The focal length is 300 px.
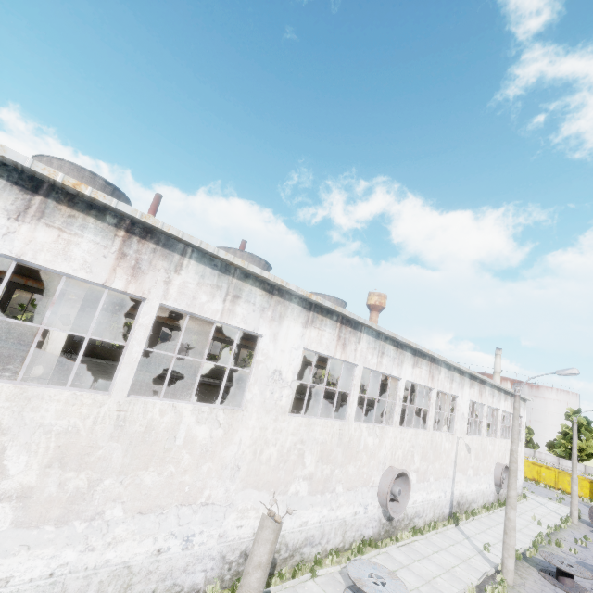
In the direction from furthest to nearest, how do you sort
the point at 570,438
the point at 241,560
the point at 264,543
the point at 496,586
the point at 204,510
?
the point at 570,438 → the point at 496,586 → the point at 241,560 → the point at 204,510 → the point at 264,543

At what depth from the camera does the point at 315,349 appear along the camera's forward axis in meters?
12.3

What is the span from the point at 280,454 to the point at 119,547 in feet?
17.1

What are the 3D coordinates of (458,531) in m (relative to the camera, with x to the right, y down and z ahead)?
(9.98, 14.49, 18.30)

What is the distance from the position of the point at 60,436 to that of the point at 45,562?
2739 millimetres

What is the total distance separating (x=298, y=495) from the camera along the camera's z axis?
11.5 metres

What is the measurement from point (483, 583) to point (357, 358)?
11377 mm

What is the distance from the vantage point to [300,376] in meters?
35.9

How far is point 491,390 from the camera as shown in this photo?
26.1 meters

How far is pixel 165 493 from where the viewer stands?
329 inches

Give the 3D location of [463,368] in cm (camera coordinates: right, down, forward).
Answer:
(1194, 513, 2117)

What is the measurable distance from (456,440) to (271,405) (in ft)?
56.1

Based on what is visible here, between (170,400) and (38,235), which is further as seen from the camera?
(170,400)

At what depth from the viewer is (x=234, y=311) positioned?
995cm

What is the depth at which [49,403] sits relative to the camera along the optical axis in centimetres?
679

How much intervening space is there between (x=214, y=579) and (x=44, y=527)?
17.5ft

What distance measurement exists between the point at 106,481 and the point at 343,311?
31.4 feet

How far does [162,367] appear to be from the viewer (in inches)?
1011

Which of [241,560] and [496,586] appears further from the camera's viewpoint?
[496,586]

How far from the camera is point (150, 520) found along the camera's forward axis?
8.09 m

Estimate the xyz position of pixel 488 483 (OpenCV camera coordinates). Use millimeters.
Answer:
(16170, 15703, 24938)

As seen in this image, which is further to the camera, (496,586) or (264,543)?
(496,586)

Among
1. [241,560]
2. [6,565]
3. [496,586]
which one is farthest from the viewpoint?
[496,586]
